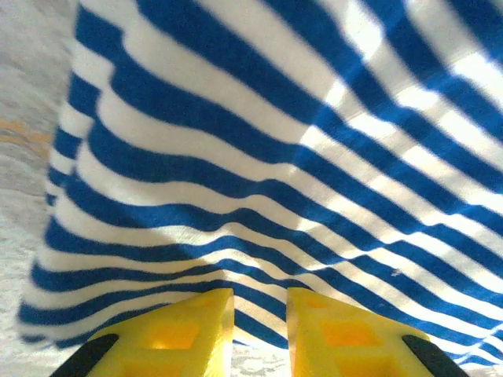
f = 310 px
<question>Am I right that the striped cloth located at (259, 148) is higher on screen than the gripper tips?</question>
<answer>yes</answer>
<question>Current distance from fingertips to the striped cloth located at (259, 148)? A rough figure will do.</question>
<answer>approx. 51 mm</answer>
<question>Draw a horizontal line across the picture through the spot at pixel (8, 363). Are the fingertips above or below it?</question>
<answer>above</answer>
